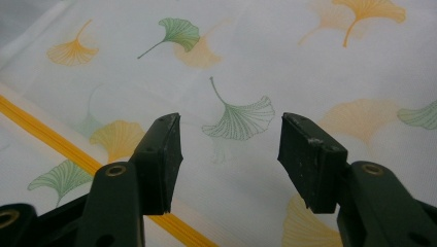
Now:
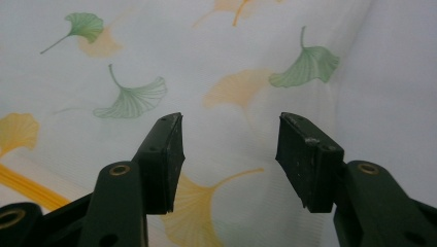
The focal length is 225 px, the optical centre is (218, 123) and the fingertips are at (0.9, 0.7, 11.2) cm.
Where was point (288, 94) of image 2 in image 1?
[430, 137]
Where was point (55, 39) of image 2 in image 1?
[150, 44]
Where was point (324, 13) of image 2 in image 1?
out of view
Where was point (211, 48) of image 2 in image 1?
[321, 70]
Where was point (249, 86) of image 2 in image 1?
[372, 120]
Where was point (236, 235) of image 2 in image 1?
out of view
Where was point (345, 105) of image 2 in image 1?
out of view
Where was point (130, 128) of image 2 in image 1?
[242, 151]
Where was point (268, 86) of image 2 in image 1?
[397, 123]
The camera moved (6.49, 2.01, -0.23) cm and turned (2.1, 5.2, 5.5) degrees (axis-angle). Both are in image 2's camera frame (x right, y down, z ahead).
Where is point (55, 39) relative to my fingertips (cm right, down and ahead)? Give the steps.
Same point in image 1: (150, 44)
Lens distortion: small
Without the rotation = (150, 44) rotated by (-2.1, -5.2, -5.5) degrees = (121, 59)
Disparity in x = 121 - 55 = 66 px
Pixels from centre = 121 - 218 = -97 px
Depth = (focal length * move right - pixels from centre * move ahead) / disparity = (225 * 6.49 - (-97) * (-0.23)) / 66 = (1460.25 - 22.31) / 66 = 1437.94 / 66 = 21.8 cm
Right of the camera: about -16.0 cm
Down from the camera: about -8.2 cm
Offset = (right, down, depth) - fingertips = (-16.0, -8.2, 21.8) - (0.9, 0.7, 11.2) = (-16.9, -8.9, 10.6) cm
Between the fingers? no
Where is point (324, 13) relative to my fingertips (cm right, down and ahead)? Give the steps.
Same point in image 1: out of view, so can't triangulate
Depth: about 18.1 cm
Right of the camera = (x - centre x) * depth / focal length = (324 - 218) * 18.1 / 225 = 8.5 cm
Down from the camera = (y - centre y) * depth / focal length = (13 - 123) * 18.1 / 225 = -8.8 cm
Offset = (right, down, depth) - fingertips = (8.5, -8.8, 18.1) - (0.9, 0.7, 11.2) = (7.6, -9.5, 6.9) cm
Between the fingers? no
